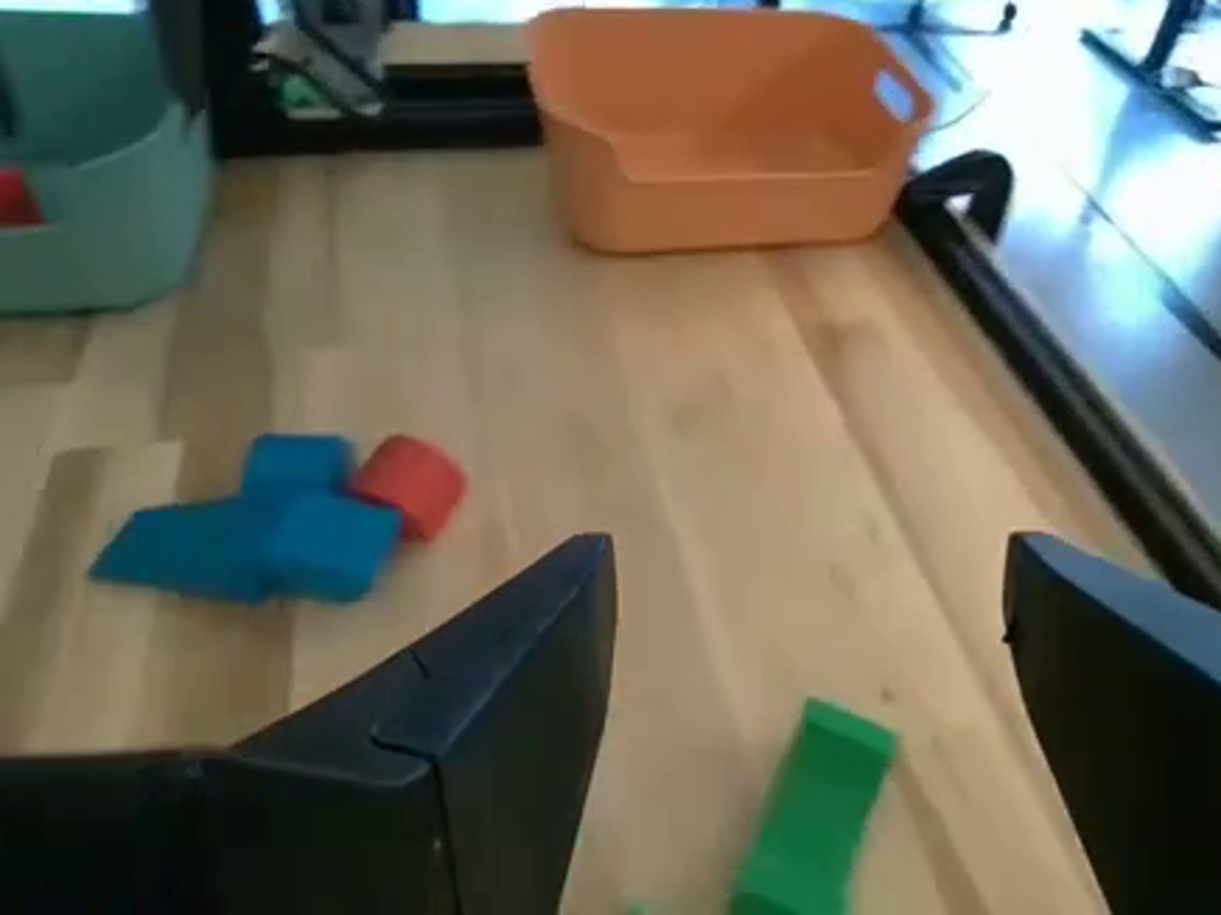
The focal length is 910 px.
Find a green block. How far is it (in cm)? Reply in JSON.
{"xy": [793, 874], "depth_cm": 23.9}
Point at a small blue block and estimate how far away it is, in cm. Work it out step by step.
Position in the image: (334, 538)
Opposite edges: (269, 537), (388, 557)
Apparent span = sqrt((388 - 269)^2 + (557 - 537)^2) = 121 px
Physical span: about 3.8 cm
Depth = focal length * physical span / apparent span = 910 * 3.8 / 121 = 28.6 cm
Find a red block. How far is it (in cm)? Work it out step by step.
Position in the image: (410, 479)
Opposite edges: (373, 452), (449, 514)
Apparent span = sqrt((449 - 373)^2 + (514 - 452)^2) = 98 px
Physical span: about 3.6 cm
Depth = focal length * physical span / apparent span = 910 * 3.6 / 98 = 33.4 cm
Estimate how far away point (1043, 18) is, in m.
3.330
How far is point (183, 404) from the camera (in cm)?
36.2
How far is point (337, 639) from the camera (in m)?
0.297
